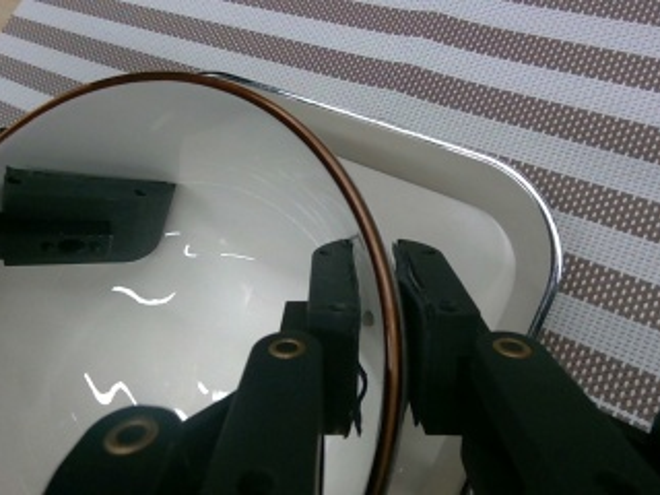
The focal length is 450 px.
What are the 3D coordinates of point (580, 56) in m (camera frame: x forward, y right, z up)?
(0.142, 0.081, 0.061)

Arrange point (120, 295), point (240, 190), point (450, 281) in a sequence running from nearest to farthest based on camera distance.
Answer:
1. point (450, 281)
2. point (240, 190)
3. point (120, 295)

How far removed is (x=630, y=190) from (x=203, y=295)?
0.129 metres

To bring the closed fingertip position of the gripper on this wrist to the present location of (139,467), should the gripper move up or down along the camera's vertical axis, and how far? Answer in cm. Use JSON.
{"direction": "down", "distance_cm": 1.7}

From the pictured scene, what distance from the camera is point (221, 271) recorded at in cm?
13.4

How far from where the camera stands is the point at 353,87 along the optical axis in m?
0.164

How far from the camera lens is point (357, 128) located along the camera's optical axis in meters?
0.142

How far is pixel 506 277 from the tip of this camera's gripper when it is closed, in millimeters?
43

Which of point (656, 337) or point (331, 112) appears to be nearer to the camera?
point (656, 337)

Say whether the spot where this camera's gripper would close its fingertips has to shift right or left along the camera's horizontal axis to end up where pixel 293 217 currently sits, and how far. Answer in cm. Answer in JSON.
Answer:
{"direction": "left", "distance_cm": 2.0}

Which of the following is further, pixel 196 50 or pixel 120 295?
pixel 196 50

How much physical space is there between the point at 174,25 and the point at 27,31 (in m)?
0.093

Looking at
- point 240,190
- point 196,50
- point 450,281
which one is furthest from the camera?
point 196,50

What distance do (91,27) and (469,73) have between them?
0.598 ft

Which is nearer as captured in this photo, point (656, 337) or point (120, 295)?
point (656, 337)

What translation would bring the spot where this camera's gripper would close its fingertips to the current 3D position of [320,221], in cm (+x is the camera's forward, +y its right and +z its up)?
(0.1, -1.3, 1.3)

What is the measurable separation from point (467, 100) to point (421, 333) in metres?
0.105

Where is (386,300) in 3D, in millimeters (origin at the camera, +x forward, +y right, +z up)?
(62, 8, -7)

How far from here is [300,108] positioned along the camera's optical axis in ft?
0.491

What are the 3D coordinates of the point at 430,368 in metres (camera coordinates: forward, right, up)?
(0.071, 0.016, -0.019)

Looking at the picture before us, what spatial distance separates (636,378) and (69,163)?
0.482 feet

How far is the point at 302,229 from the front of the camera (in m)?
0.119

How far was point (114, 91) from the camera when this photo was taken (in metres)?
0.083

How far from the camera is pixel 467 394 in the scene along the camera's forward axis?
69 millimetres

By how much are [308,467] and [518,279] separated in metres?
0.096

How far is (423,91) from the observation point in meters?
0.155

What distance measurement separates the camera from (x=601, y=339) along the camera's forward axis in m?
0.119
